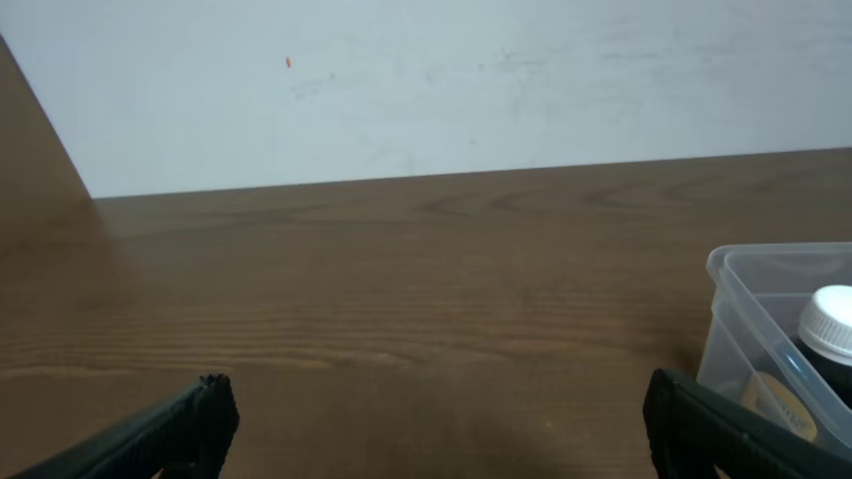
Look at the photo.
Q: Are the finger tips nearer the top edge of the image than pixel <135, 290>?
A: No
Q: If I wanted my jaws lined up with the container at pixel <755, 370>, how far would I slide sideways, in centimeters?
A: Right: 16.0 cm
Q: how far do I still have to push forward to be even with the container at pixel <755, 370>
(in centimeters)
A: 9.0 cm
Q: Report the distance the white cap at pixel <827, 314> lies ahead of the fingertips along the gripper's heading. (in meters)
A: 0.077 m
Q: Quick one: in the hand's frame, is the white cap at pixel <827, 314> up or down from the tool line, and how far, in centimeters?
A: Down: 3.4 cm
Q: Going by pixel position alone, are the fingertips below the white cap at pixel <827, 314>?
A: Yes
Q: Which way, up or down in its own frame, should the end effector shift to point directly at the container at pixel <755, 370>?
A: Down
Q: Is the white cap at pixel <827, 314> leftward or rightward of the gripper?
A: Right
